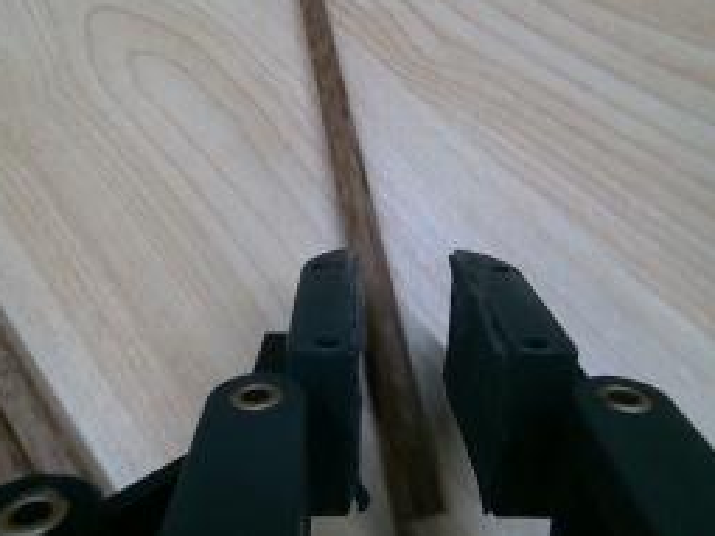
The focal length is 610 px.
- How far does the point at (68, 391) lie from the point of view of this shot in centimeters? No need to be exact.
- approximately 11cm
- Which has the lower depth value, the point at (385, 276) or the point at (450, 26)?
- the point at (385, 276)
- Camera-to-point at (40, 321) range in centimeters? No need to be exact.
- approximately 11cm
- What depth does the camera see the point at (71, 405) at in centimeters? No need to be exact.
- approximately 10cm
- camera to the point at (436, 470) distance pls
Measure in centimeters. No need to be exact.
- approximately 10cm
- Check whether the distance from the camera to the point at (433, 425) is below 7cm. Return a boolean.
- false
